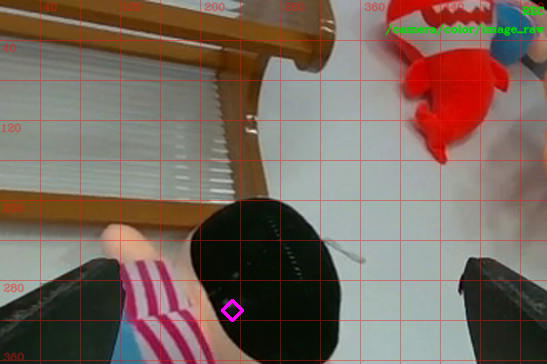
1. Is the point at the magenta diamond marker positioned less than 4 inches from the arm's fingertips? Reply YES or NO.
NO
